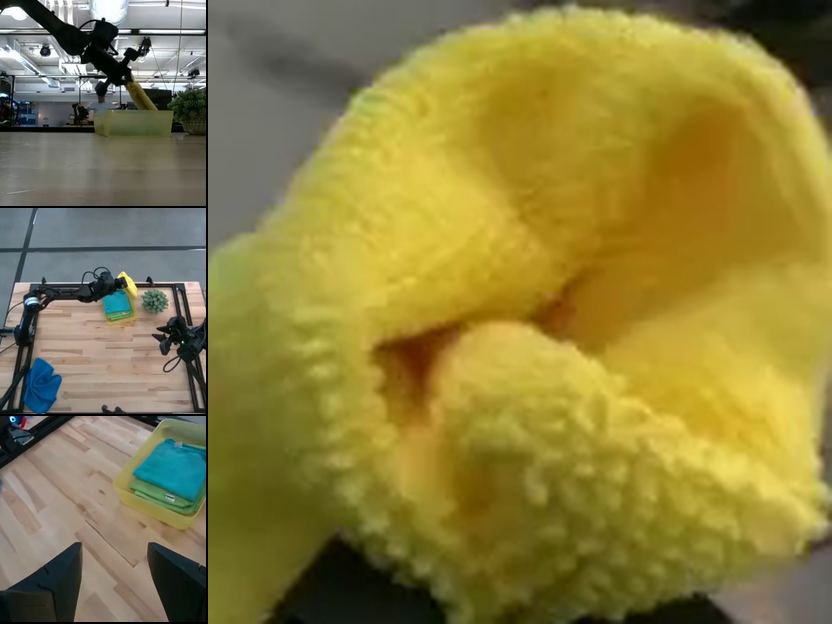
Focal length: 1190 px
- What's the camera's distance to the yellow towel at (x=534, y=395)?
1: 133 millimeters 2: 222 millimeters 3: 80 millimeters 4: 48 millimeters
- 3
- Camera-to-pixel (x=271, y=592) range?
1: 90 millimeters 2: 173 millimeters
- 1
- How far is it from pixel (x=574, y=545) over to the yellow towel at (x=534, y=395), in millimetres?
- 10 millimeters
